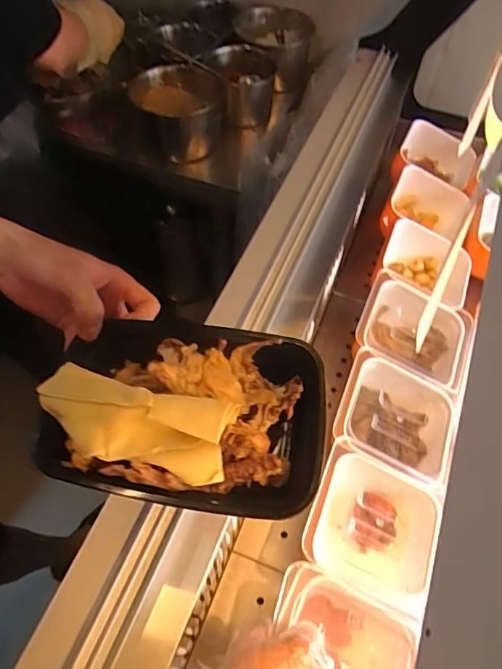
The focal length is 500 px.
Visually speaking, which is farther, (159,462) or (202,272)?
(202,272)

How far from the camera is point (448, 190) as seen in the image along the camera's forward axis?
3.478 feet

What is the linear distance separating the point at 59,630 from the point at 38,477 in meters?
1.032

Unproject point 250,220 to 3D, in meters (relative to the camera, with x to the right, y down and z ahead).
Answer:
(-0.001, -0.224, 0.988)

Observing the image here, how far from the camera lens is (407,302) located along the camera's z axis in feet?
2.724

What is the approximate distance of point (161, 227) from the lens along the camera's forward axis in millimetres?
1382

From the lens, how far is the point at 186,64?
1072 millimetres

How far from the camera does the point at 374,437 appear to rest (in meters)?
0.735

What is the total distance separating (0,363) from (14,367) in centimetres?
3.5

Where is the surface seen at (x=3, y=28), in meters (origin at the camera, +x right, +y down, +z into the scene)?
(-0.322, -0.398, 0.655)

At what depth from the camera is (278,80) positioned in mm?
1286

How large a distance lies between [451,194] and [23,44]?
2.719 feet

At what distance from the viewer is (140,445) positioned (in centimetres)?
34.5

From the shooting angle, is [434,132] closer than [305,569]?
No

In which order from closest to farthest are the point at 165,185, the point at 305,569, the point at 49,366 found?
the point at 305,569 → the point at 165,185 → the point at 49,366

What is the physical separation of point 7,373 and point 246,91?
3.054ft

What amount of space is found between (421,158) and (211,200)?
546mm

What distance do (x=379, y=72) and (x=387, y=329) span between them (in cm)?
72.3

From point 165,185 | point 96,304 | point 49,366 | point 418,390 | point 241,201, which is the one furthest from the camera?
point 49,366

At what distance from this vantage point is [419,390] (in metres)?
0.742

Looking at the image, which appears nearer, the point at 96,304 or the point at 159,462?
the point at 159,462

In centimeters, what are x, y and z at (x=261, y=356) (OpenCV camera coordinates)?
(0.8, 1.8, 40.5)

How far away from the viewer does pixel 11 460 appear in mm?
1389
